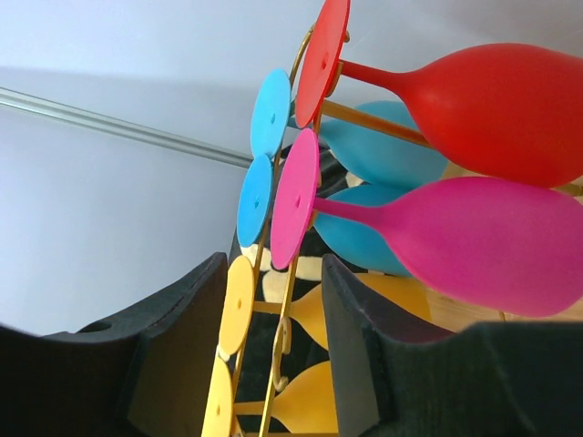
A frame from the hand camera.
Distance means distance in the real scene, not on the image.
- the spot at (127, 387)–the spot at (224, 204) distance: 0.865 metres
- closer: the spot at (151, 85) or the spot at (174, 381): the spot at (174, 381)
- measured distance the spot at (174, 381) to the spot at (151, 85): 0.609 metres
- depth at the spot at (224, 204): 0.910 metres
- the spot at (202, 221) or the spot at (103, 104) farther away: the spot at (202, 221)
